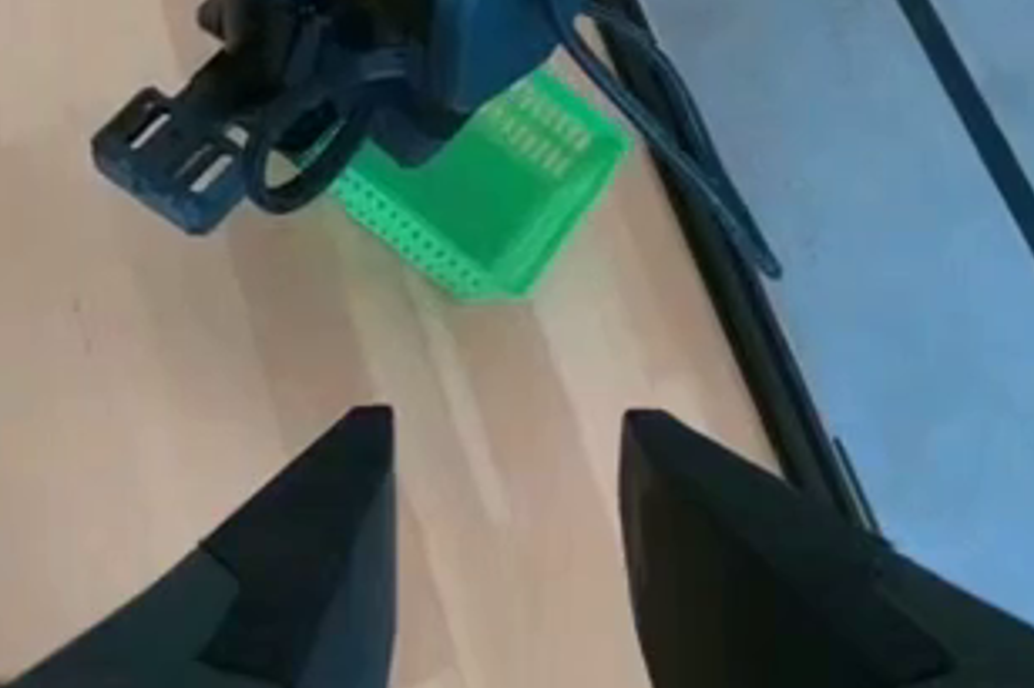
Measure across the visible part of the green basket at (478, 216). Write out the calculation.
Physical size ≈ 11.8 cm
Edge pixels: (412, 264), (555, 77)
Size in pixels = √((555 − 412)² + (264 − 77)²) = 235 px
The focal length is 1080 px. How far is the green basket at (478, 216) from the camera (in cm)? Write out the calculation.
Depth = focal length × physical size / size in pixels = 1080 × 11.8 / 235 = 54.2 cm
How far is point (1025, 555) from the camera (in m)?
1.54
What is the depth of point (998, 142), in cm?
181.3
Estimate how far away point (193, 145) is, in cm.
38.8
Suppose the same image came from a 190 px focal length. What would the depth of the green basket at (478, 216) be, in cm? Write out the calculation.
Depth = focal length × physical size / size in pixels = 190 × 11.8 / 235 = 9.5 cm
